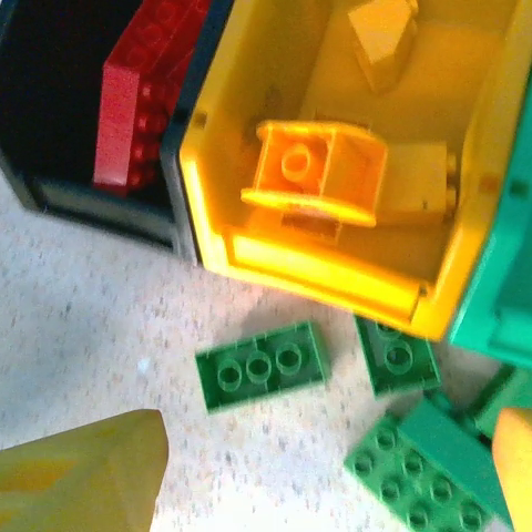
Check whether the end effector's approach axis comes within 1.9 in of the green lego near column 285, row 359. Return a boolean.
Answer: False
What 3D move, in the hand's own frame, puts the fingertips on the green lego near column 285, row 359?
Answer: Left: 21 mm, then down: 64 mm, then forward: 107 mm
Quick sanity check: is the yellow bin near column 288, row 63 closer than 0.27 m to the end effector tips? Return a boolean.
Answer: True
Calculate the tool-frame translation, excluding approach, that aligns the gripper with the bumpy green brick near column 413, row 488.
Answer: Right: 39 mm, then down: 102 mm
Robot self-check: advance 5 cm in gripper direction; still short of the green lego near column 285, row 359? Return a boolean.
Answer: True
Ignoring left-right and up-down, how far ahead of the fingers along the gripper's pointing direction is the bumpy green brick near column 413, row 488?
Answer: About 63 mm
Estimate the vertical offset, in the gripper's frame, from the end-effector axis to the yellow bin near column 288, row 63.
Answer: Up: 69 mm
